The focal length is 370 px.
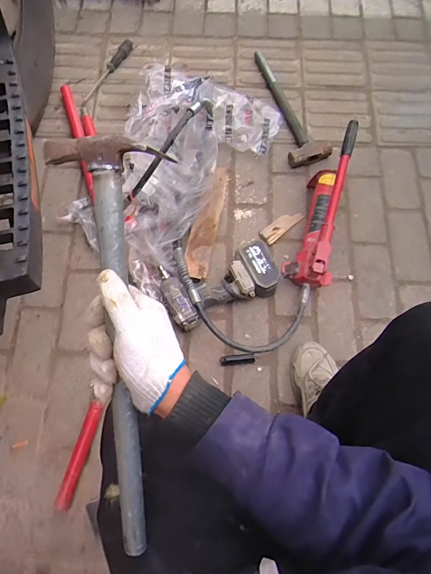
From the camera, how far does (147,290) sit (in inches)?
35.03

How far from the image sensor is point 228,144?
1.01 m

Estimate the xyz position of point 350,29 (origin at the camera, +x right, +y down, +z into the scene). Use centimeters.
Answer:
(44.8, -85.5, 124.1)

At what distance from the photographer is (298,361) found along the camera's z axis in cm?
82.2

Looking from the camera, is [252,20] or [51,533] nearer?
[51,533]

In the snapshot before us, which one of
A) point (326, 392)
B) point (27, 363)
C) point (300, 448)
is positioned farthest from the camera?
point (27, 363)

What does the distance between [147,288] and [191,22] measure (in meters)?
0.92

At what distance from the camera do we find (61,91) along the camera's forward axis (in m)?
1.07

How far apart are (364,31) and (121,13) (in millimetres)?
799

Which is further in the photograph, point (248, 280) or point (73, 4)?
point (73, 4)

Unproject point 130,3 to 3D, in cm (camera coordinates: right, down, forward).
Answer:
(-27.9, -92.7, 122.4)

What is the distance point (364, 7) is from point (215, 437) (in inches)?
58.21

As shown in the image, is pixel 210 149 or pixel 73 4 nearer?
pixel 210 149

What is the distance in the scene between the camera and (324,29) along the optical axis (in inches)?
48.21

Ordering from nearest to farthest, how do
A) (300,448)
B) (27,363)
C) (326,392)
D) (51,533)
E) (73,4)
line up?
(300,448) → (326,392) → (51,533) → (27,363) → (73,4)

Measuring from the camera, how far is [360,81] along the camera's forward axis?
1.22m

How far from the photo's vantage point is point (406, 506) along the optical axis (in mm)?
323

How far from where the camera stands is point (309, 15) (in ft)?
4.05

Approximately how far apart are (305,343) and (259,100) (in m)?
0.70

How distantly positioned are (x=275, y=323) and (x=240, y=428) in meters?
0.54

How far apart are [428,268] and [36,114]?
3.542ft

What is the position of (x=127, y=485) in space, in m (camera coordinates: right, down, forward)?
(-0.097, 0.220, 0.414)

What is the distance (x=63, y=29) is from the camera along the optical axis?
1.18 meters
